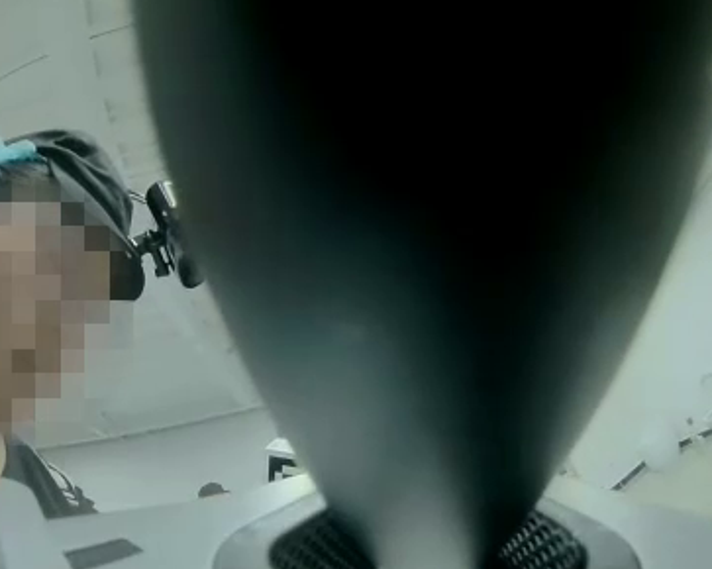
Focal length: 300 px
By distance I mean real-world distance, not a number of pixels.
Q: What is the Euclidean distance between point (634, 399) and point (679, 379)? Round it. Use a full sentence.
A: The distance separating point (634, 399) and point (679, 379) is roughly 0.8 m.
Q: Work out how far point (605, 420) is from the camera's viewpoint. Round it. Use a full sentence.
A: Along the camera's viewing axis, point (605, 420) is 2.8 m out.
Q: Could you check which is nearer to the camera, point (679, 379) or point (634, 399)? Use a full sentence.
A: Of point (679, 379) and point (634, 399), the camera is closer to point (679, 379).
